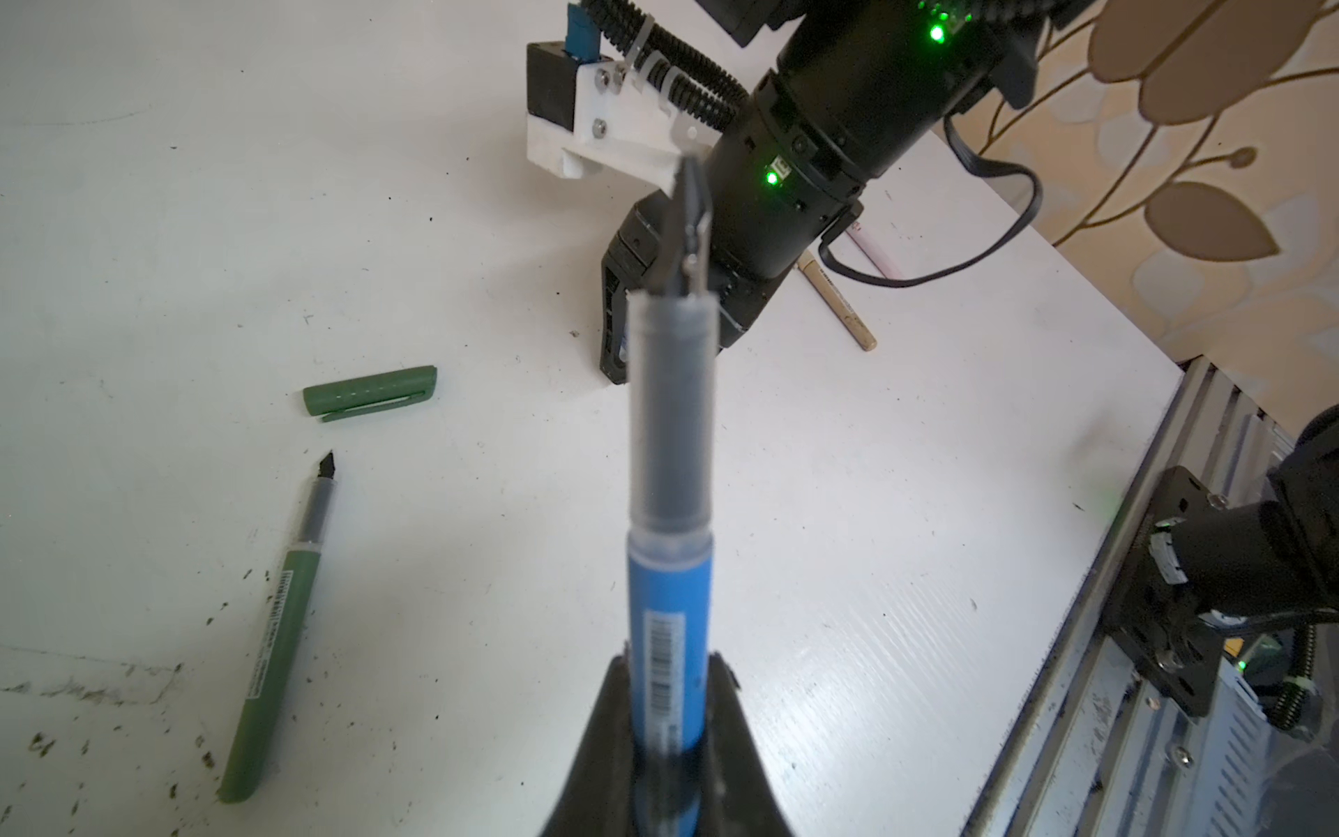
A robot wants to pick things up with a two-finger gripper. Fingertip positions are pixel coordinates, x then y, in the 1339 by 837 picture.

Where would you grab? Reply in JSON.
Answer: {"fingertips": [[371, 365], [384, 431]]}

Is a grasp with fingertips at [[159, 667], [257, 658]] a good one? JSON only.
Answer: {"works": false, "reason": "misses"}

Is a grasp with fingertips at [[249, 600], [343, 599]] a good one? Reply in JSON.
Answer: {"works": true}

